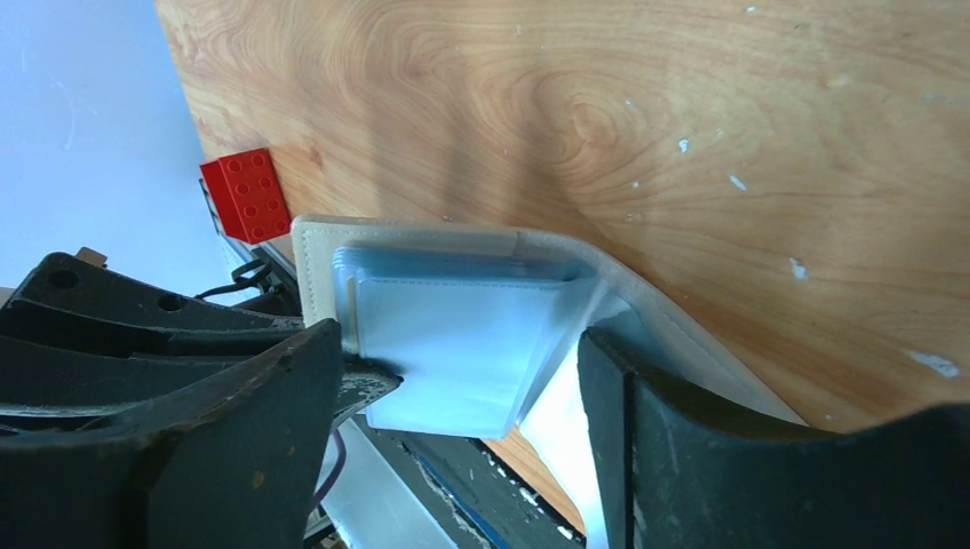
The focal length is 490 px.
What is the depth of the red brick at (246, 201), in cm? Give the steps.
Physical size ≈ 6.3 cm
Edges: (231, 155), (260, 243)
Apparent size = √((260 - 231)² + (243 - 155)²) = 93 px
Distance from the camera = focal length × physical size / apparent size = 490 × 6.3 / 93 = 33.2 cm
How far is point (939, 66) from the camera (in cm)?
7.2
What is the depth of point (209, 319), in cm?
16.9
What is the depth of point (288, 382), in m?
0.11
